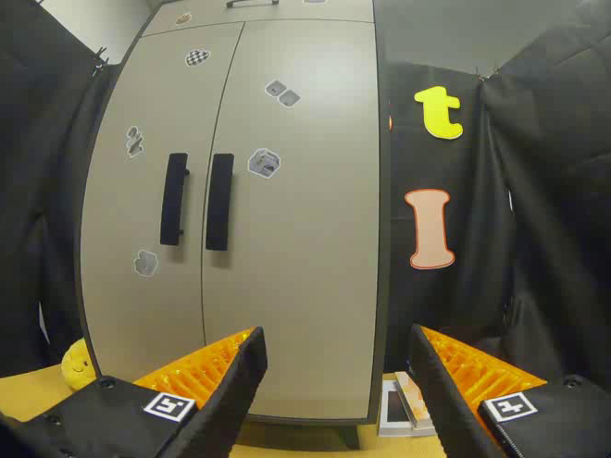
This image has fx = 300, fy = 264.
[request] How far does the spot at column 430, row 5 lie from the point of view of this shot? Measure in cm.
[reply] Approx. 108.1 cm.
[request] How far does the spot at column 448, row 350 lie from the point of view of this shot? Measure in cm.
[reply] Approx. 11.4 cm.
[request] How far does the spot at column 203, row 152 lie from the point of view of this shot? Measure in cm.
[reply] Approx. 41.6 cm.
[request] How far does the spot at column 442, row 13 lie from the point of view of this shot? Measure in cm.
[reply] Approx. 111.7 cm.
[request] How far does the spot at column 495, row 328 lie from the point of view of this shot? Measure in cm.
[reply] Approx. 84.0 cm.
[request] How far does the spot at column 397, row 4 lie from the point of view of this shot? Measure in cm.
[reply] Approx. 110.9 cm.
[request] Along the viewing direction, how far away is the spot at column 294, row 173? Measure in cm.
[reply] Approx. 40.7 cm.
